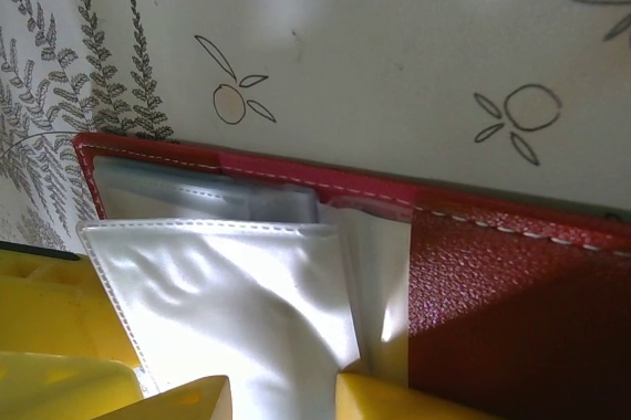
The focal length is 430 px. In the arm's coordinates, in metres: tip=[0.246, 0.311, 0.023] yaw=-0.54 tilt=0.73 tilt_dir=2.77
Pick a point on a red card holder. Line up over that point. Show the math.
Red card holder: pixel (519, 289)
Where the gripper would land: (296, 384)
Gap right in the image ≈ 0.034 m
Gap up in the image ≈ 0.040 m
Image right, in the arm's axes = (cos(yaw), sin(yaw)) = (cos(-0.54), sin(-0.54)) = (0.858, -0.514)
Image up, in the arm's axes = (-sin(yaw), cos(yaw)) = (0.514, 0.858)
Move = gap right × image right + gap up × image up = 0.034 × (0.858, -0.514) + 0.040 × (0.514, 0.858) = (0.050, 0.017) m
Target = tip + move = (0.246, 0.311) + (0.050, 0.017) = (0.296, 0.328) m
Distance to move = √(0.050² + 0.017²) = 0.053 m
Lined up before the move (within 0.02 m)? 0.053 ≥ 0.02, so no
